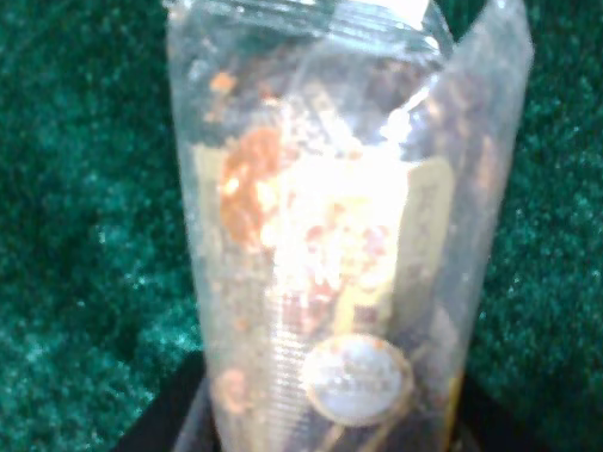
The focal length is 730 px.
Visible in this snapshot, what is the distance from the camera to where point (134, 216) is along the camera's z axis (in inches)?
4.44

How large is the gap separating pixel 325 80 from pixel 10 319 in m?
0.066

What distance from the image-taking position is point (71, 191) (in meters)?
0.111

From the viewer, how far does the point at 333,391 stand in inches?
3.16

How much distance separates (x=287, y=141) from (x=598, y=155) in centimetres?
6.3

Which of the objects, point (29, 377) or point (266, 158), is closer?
point (266, 158)

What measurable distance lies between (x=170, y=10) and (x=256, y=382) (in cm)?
5.5

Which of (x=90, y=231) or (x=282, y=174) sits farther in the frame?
(x=90, y=231)

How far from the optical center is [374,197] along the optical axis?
77 millimetres

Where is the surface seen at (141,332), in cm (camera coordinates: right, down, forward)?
(-2.6, 1.7, 11.7)

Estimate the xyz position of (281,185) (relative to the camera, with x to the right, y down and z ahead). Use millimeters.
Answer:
(-2, -4, 80)

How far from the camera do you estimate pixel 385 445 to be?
0.082 m

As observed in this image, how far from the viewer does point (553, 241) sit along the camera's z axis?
12.2cm

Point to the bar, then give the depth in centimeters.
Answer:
[332,243], 7.8 centimeters

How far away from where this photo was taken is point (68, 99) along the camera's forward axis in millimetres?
108

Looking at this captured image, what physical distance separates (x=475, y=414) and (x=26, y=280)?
7.0cm

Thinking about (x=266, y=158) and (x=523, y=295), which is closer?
(x=266, y=158)

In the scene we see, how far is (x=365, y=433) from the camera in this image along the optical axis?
0.081 m
